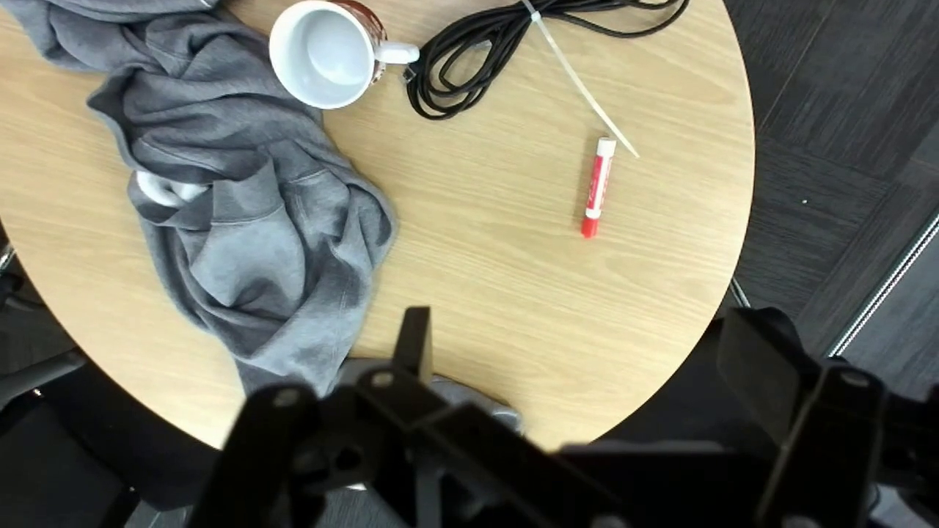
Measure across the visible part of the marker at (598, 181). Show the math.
Real size ≈ 11.9 cm
Edge pixels: (586, 238), (608, 138)
Size in pixels = √((608 − 586)² + (238 − 138)²) = 102 px
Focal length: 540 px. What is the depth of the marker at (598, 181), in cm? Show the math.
Depth = focal length × real size / size in pixels = 540 × 11.9 / 102 = 63.0 cm
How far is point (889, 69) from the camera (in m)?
1.256
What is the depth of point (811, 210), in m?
1.428
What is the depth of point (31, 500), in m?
1.078
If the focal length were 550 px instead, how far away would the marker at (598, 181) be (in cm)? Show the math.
Depth = focal length × real size / size in pixels = 550 × 11.9 / 102 = 64.2 cm
